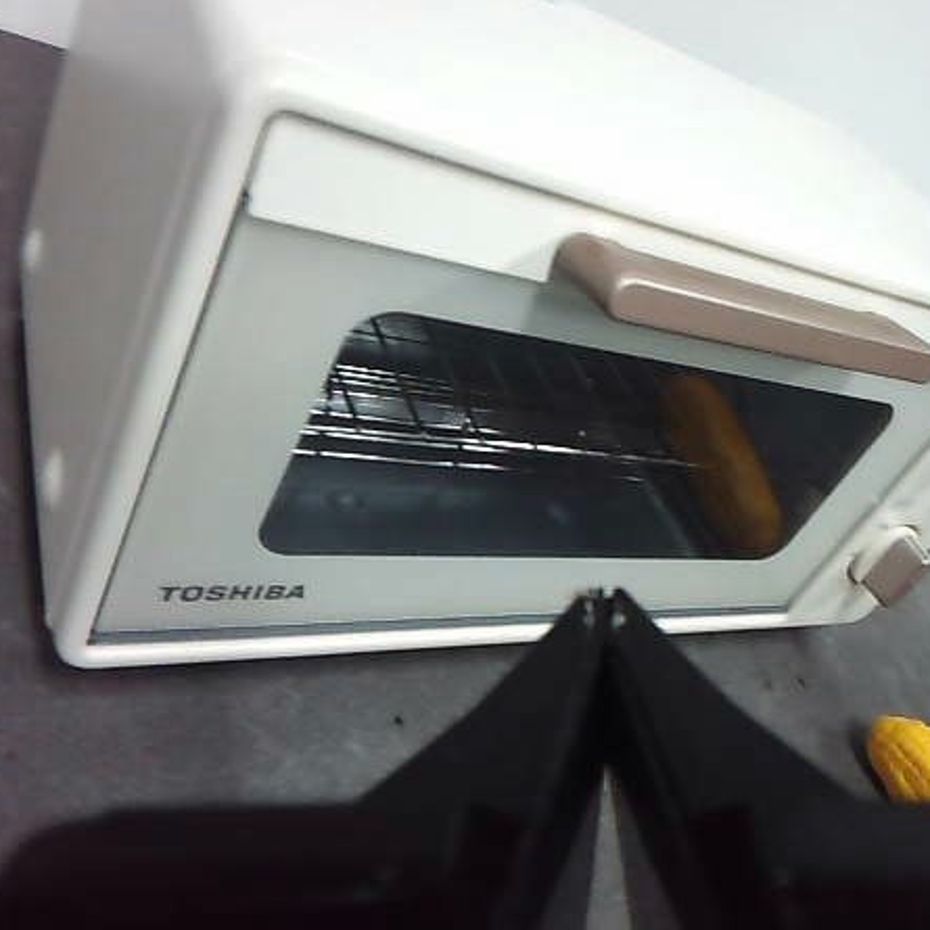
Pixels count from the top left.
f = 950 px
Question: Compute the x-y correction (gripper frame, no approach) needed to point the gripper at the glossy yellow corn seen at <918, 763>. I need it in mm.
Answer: right: 139 mm, down: 216 mm

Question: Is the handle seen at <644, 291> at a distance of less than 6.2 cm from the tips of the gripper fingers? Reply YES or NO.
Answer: NO

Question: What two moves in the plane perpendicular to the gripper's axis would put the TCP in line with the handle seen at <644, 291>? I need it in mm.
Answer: right: 9 mm, up: 23 mm

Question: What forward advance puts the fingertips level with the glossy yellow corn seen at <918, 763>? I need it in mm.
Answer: approximately 240 mm

